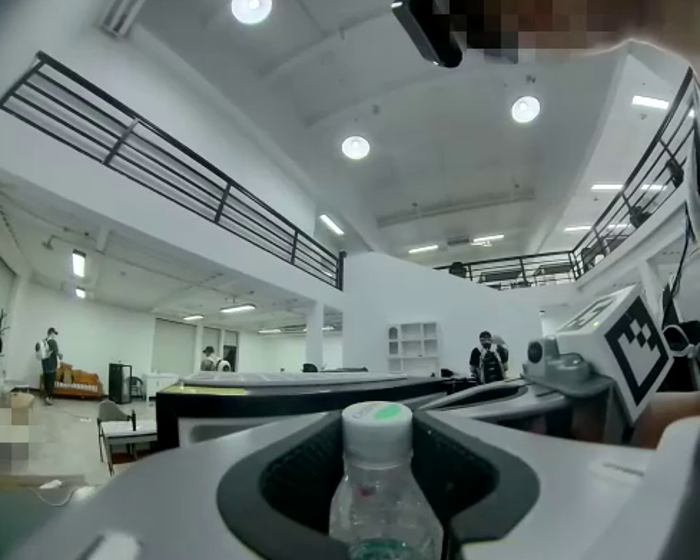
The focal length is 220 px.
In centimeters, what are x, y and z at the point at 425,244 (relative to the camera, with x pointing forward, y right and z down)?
(816.6, 295.1, -146.0)

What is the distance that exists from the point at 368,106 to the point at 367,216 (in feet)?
11.226

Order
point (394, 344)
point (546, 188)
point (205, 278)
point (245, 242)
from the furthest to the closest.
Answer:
point (546, 188) → point (394, 344) → point (205, 278) → point (245, 242)

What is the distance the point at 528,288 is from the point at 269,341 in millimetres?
8129

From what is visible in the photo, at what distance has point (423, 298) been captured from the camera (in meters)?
4.114

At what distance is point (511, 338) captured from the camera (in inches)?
123.78

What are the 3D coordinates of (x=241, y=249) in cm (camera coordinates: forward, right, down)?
(286.7, -149.1, -43.1)

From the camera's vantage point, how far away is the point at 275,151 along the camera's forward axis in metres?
3.861

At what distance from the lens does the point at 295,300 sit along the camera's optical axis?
3.988 m

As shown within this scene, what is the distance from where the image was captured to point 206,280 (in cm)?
343.2

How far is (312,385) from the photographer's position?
260 millimetres

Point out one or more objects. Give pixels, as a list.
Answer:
- bottle [385,510]

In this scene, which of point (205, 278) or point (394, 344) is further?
point (394, 344)

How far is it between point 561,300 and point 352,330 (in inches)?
200.65

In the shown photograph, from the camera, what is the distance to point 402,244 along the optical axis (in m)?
8.346

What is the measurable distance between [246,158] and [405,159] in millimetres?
3563

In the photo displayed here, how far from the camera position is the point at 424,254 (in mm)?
8512
